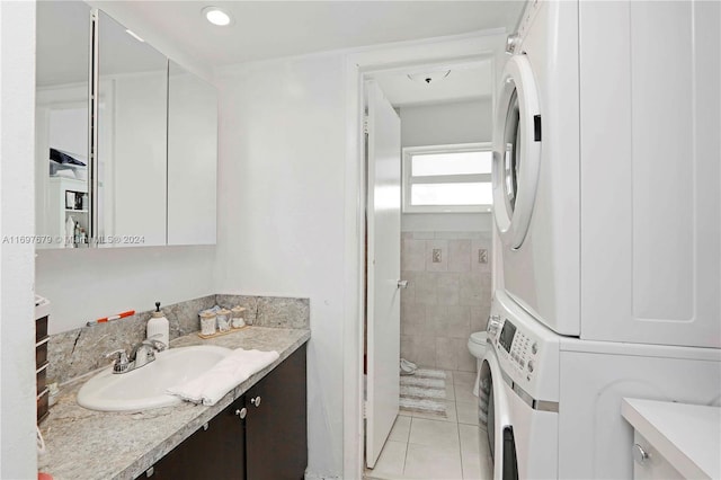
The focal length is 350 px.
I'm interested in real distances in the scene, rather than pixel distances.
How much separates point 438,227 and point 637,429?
262cm

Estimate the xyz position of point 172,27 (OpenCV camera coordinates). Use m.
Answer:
(-0.86, -0.98, 1.63)

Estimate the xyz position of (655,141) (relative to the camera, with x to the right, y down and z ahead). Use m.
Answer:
(0.66, -0.22, 0.79)

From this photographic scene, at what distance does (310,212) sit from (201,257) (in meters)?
0.67

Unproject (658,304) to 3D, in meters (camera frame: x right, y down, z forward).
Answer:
(0.67, 0.15, 0.79)

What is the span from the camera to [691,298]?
77cm

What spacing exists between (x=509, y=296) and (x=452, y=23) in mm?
1239

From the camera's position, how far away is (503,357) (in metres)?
1.03

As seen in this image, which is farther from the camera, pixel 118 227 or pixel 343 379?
pixel 343 379

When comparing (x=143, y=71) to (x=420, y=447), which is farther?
(x=420, y=447)

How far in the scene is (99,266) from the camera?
142cm

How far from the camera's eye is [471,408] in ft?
8.70

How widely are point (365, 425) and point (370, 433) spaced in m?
0.05

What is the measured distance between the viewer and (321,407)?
1874 millimetres

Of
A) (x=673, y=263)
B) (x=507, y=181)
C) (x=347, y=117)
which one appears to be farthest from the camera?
(x=347, y=117)

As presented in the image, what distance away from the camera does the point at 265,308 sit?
6.37 feet

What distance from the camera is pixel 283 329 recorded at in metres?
1.89

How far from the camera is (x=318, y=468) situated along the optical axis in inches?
73.7

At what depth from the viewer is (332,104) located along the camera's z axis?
6.13ft

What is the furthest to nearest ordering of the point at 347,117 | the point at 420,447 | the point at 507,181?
1. the point at 420,447
2. the point at 347,117
3. the point at 507,181

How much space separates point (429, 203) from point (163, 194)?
7.69 ft

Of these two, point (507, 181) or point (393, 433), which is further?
point (393, 433)

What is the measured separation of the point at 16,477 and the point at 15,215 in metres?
0.35
